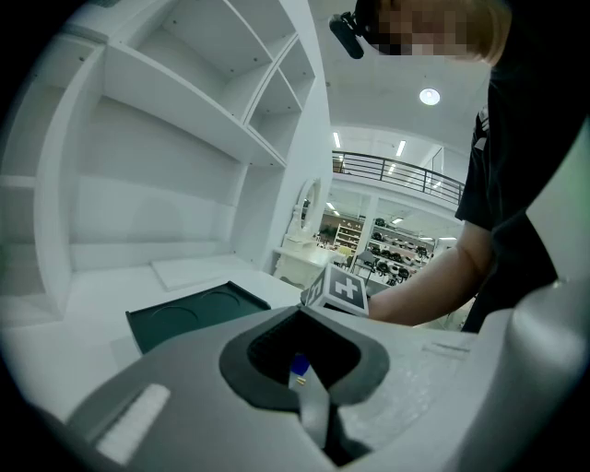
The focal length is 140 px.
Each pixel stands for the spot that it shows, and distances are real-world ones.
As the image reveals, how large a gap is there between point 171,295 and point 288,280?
103.7cm

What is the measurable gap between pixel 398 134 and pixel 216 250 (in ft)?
18.342

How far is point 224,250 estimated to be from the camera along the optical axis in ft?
2.295

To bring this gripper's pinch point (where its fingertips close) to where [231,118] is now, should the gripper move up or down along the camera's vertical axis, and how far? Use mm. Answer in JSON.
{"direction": "up", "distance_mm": 384}

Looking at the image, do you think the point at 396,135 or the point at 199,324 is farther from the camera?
the point at 396,135

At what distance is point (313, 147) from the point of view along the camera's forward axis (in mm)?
1346

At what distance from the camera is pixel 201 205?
54.7 centimetres

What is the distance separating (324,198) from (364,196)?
7.922 feet

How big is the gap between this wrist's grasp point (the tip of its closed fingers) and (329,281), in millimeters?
60

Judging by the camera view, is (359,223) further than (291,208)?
Yes

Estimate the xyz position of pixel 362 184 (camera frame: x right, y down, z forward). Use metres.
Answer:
(1.920, -1.541, 3.702)

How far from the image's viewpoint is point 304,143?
3.728 ft

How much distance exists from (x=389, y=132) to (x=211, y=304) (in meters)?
5.783

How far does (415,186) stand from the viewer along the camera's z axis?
334.7cm

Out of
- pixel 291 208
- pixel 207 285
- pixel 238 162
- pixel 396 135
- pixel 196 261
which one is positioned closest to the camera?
pixel 207 285

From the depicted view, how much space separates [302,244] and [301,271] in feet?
1.048

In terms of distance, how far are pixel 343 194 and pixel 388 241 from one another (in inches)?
80.75

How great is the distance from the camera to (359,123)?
3.496 m

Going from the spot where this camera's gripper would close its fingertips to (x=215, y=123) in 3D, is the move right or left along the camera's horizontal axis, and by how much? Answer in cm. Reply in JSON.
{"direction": "left", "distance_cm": 25.7}

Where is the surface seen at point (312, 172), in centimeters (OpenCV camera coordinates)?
(17.4, -74.3, 150.5)

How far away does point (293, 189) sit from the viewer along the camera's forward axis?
4.059ft

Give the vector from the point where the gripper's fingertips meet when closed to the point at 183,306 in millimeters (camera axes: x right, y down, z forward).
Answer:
(-220, 77, 94)

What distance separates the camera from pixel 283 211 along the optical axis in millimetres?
1199

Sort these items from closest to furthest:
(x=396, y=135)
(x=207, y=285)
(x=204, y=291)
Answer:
1. (x=204, y=291)
2. (x=207, y=285)
3. (x=396, y=135)

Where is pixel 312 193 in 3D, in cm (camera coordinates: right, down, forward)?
(19.6, -57.5, 174.5)

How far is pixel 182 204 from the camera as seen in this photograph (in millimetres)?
469

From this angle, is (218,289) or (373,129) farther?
(373,129)
